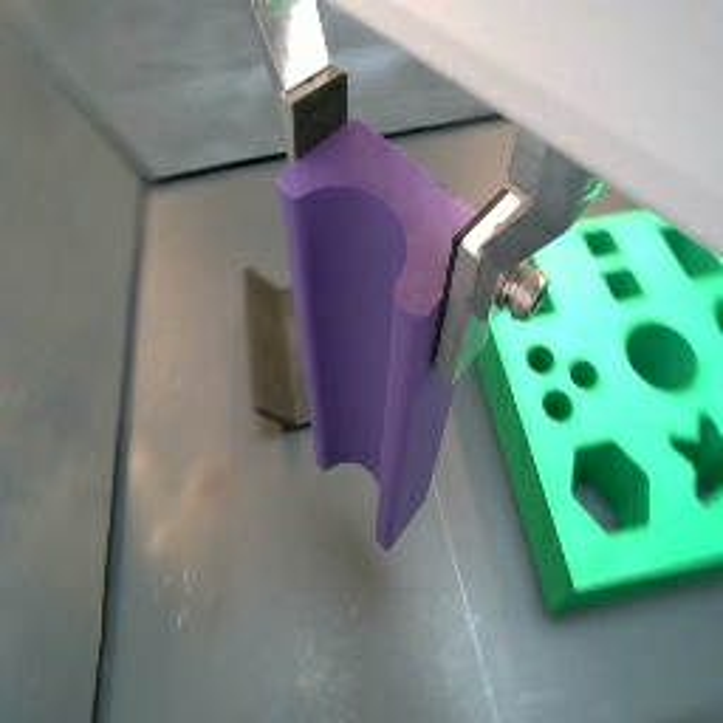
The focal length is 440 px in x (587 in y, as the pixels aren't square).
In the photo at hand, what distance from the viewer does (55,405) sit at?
0.339 meters

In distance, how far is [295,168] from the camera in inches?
5.71

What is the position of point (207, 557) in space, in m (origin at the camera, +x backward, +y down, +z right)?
(-0.327, 0.108, -0.108)

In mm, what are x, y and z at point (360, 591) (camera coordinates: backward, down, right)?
(-313, 121, 5)

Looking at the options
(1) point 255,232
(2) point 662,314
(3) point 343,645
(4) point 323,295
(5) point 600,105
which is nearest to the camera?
(5) point 600,105

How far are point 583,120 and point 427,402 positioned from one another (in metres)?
0.103

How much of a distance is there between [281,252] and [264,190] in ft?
0.276

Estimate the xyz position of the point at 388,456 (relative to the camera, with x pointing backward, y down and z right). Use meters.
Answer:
(-0.177, 0.027, 0.014)

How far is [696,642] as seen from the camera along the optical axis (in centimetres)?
29.0

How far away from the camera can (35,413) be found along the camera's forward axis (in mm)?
326

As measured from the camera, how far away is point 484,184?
1.663 ft

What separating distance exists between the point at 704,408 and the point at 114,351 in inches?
18.68

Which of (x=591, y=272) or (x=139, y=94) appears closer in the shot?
(x=591, y=272)

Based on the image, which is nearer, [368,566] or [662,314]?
[368,566]

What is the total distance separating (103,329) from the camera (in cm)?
39.9

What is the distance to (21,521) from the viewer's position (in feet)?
0.958

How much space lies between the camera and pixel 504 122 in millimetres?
562

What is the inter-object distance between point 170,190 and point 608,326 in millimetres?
473

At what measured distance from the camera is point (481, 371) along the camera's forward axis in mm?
383

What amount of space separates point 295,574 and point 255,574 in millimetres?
29

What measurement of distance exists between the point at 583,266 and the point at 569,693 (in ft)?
0.812

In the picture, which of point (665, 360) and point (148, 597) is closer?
point (148, 597)

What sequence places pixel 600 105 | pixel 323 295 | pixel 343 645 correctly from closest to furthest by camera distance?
pixel 600 105 < pixel 323 295 < pixel 343 645
